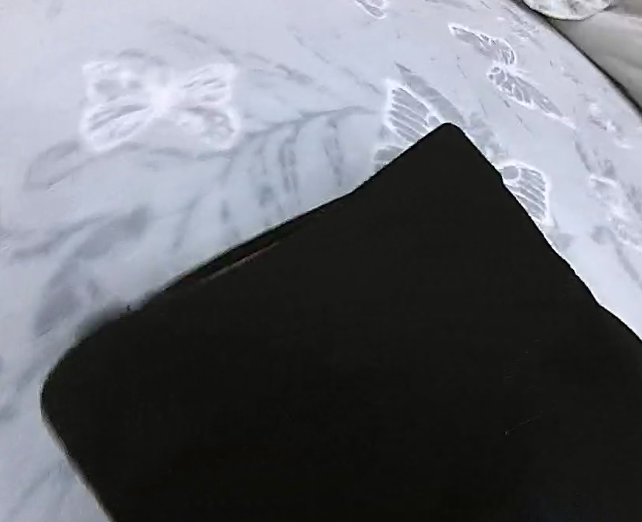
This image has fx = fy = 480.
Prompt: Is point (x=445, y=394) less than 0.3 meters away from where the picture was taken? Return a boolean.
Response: True

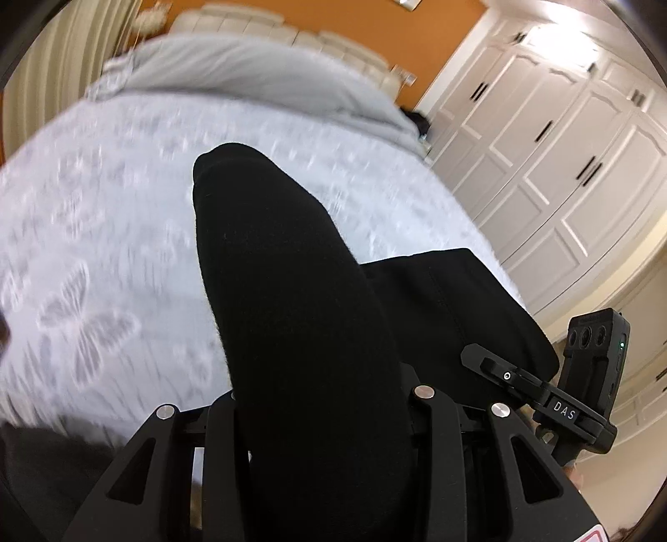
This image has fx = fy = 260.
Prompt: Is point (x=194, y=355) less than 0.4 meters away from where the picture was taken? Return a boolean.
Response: True

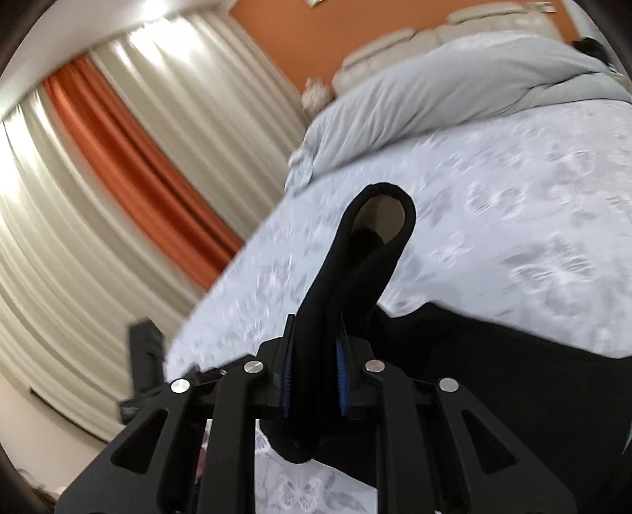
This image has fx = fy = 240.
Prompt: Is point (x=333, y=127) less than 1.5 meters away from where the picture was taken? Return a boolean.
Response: True

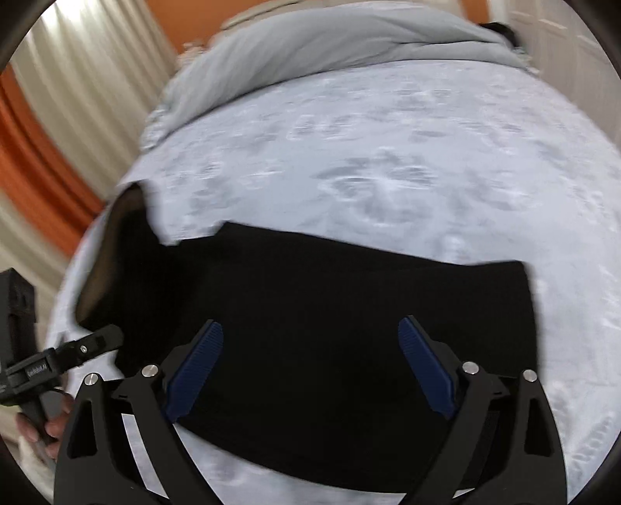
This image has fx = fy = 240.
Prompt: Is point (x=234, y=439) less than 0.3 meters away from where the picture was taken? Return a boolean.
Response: True

